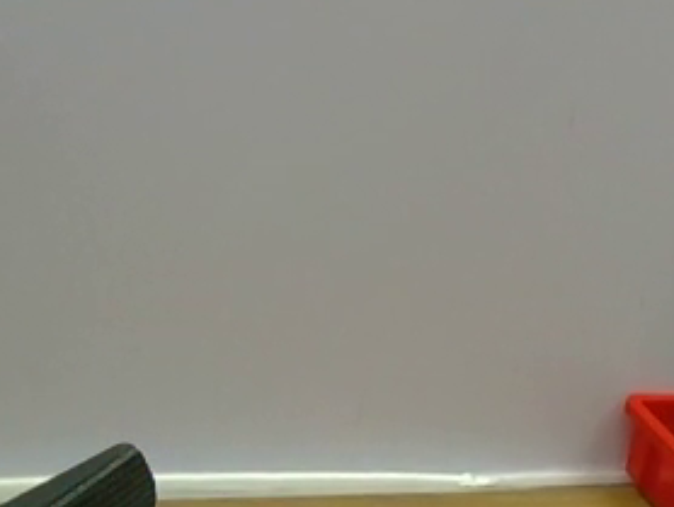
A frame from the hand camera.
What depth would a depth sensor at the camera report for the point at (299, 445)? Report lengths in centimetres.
80.2
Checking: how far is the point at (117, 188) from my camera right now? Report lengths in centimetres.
70.2
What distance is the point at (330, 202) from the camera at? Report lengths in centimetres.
73.8
